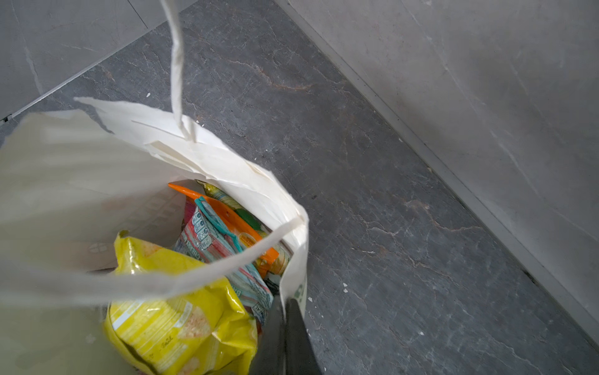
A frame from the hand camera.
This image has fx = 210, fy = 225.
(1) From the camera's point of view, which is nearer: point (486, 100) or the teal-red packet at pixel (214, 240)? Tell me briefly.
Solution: The teal-red packet at pixel (214, 240), I think.
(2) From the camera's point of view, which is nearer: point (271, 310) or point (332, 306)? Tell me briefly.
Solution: Point (271, 310), I think.
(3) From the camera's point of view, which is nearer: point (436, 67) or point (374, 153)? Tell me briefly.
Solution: Point (436, 67), I think.
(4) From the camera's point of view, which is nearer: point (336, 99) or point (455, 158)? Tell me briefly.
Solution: Point (455, 158), I think.
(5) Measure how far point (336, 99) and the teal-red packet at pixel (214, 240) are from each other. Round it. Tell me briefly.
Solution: About 30 cm, straight-line.
